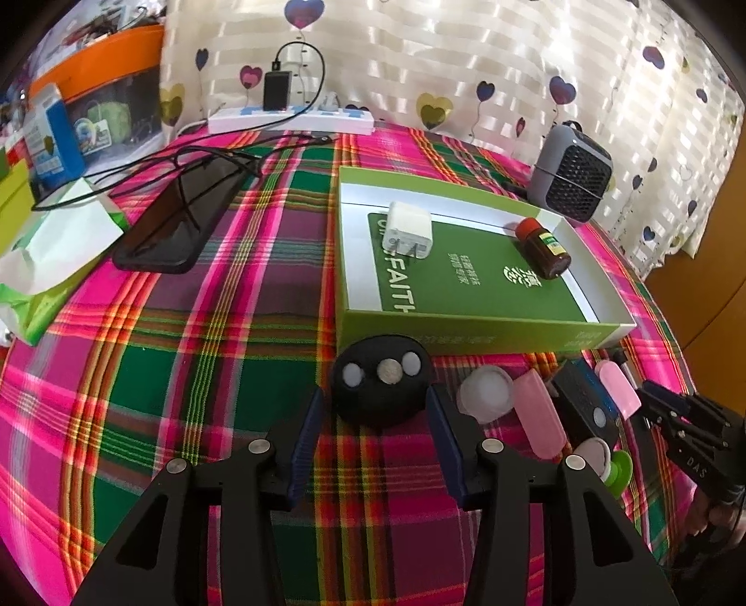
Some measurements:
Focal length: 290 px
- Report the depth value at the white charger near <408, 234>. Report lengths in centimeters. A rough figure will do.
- Approximately 18 centimeters.
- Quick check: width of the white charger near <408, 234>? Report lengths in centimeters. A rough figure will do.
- Roughly 3 centimeters.
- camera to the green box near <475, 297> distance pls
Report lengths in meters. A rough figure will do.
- 0.19 meters.
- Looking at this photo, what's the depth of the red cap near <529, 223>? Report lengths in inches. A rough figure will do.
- Depth: 9 inches.
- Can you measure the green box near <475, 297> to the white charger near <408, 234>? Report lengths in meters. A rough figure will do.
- ~0.06 meters
